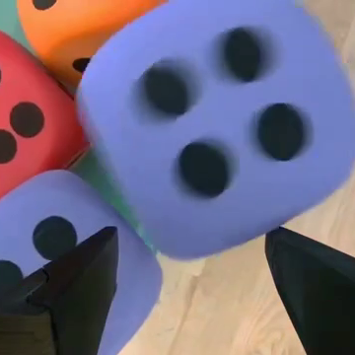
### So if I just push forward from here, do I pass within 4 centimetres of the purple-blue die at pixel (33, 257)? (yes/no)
no

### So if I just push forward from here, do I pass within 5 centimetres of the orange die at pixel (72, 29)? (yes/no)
no

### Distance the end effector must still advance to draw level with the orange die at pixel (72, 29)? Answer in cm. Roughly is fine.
6 centimetres

